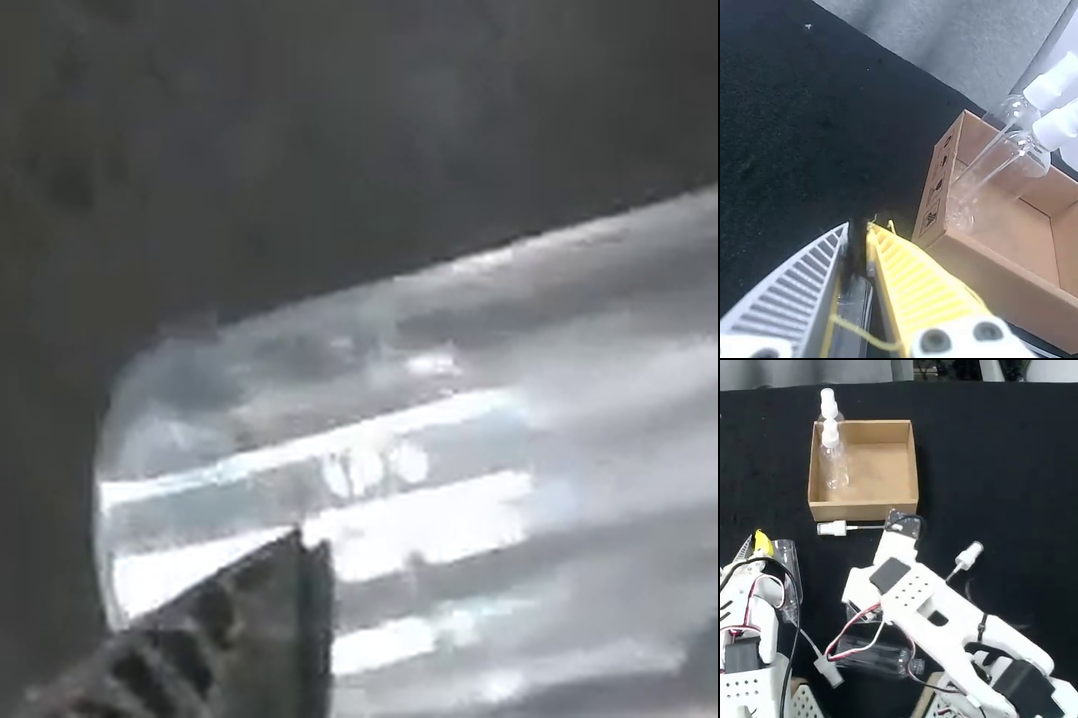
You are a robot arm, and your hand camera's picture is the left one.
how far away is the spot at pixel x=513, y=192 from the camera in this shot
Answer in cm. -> 14.9 centimeters
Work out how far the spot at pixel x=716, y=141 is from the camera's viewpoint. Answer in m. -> 0.142 meters
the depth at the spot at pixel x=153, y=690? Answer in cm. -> 11.6 centimeters
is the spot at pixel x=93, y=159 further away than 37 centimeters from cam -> nope
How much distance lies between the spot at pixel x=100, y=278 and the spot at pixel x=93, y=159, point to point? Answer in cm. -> 1.2 centimeters
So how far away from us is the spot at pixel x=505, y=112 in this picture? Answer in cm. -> 14.6 centimeters
